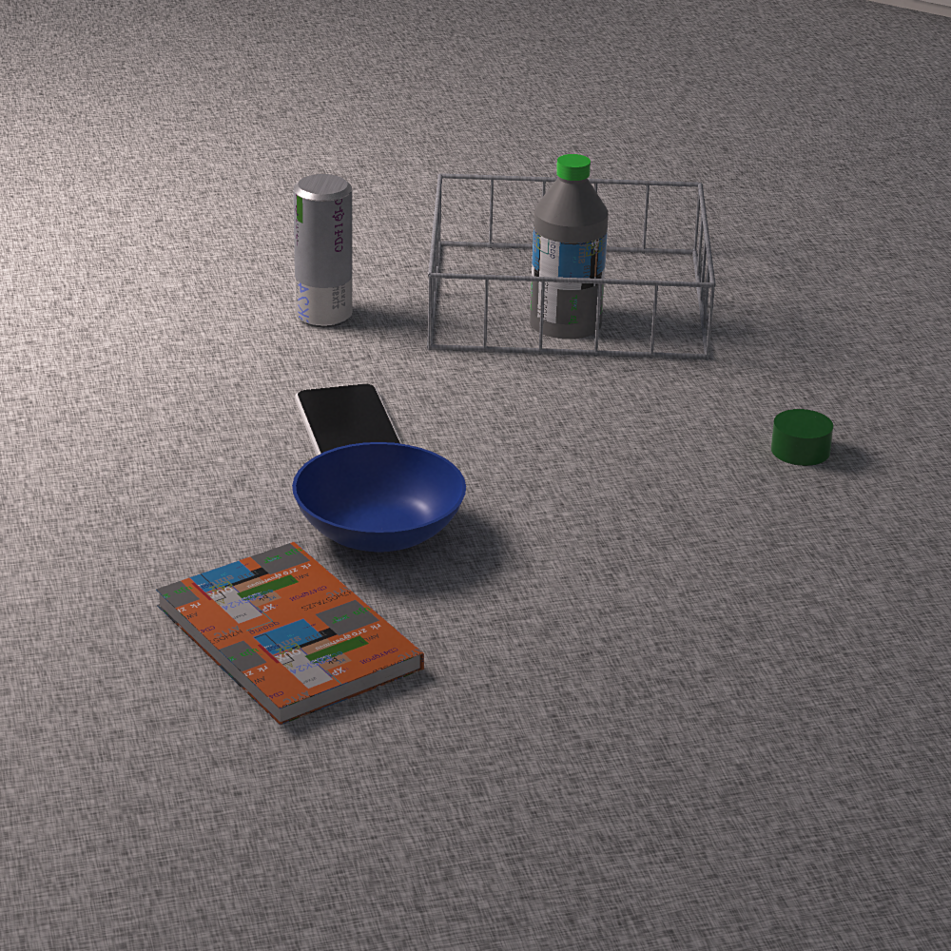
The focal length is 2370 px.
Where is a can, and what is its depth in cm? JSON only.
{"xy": [323, 250], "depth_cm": 215.0}
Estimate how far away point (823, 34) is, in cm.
288.7
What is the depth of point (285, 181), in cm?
247.5
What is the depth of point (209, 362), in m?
2.13
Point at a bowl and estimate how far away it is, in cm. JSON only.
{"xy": [378, 494], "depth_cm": 192.9}
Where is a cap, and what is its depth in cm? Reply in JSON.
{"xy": [802, 436], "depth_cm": 198.8}
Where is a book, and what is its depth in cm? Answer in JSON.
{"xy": [289, 631], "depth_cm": 174.6}
